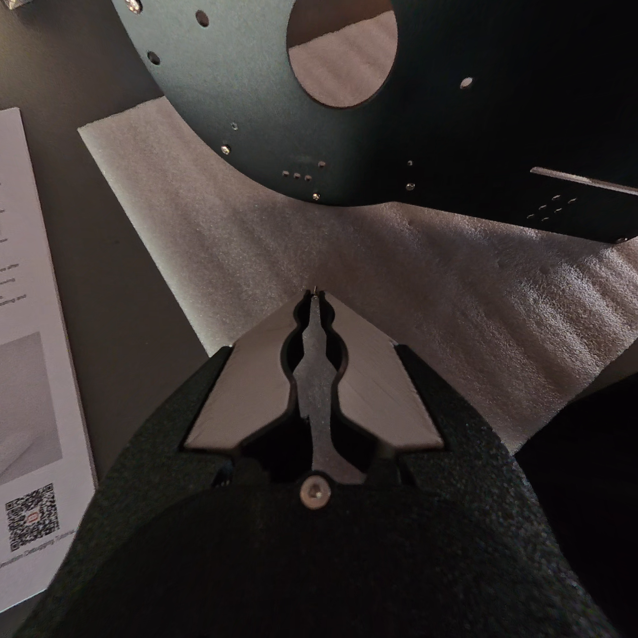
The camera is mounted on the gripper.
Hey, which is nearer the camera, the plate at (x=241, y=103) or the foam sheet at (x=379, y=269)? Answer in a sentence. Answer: The plate is closer to the camera.
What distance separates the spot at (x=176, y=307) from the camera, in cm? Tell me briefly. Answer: 15.3 cm from the camera.
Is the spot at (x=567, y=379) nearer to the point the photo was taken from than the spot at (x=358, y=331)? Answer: Nope.
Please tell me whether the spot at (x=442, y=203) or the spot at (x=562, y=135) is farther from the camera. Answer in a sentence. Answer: It would be the spot at (x=442, y=203).
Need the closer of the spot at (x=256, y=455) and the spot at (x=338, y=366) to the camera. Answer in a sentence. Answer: The spot at (x=256, y=455) is nearer.
